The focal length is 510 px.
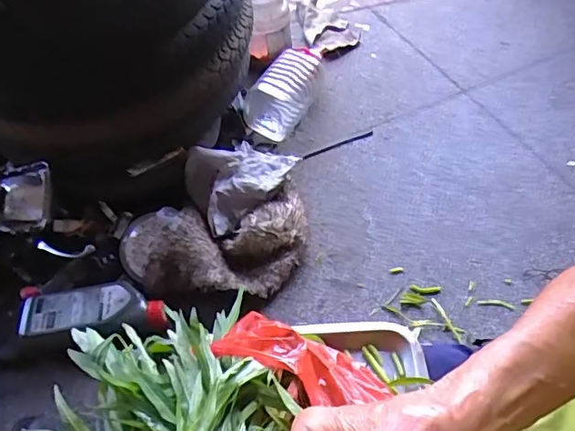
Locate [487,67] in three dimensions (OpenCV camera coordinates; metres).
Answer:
(0.492, -0.364, 1.230)

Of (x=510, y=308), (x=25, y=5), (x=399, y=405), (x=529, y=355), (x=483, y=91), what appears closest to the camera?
(x=399, y=405)

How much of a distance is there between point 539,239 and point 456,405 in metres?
0.781

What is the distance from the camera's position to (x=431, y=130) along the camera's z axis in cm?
113.3

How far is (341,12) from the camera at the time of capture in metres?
1.363

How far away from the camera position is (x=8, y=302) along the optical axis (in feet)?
3.116

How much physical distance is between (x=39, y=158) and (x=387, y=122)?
710mm

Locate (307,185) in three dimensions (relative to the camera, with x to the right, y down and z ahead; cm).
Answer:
(4.3, -6.3, 104.8)

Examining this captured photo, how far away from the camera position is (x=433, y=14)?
1.406 m

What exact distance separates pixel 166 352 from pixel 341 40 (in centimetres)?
102.2

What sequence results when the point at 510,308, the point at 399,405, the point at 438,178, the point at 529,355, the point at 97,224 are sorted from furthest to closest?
the point at 438,178, the point at 97,224, the point at 510,308, the point at 529,355, the point at 399,405

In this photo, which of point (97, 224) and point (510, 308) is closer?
point (510, 308)

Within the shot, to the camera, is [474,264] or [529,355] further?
[474,264]

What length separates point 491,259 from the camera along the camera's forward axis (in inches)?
35.66

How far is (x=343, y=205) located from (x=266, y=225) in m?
0.204

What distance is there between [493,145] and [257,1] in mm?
638

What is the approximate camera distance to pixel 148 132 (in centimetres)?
89.1

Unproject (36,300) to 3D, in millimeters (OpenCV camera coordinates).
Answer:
(-416, 141, 866)

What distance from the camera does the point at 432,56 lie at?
1279 mm

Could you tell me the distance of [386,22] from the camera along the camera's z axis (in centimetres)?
136.2

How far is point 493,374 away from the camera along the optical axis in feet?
0.876

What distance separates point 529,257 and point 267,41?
751 millimetres

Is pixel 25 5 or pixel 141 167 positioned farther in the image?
pixel 141 167
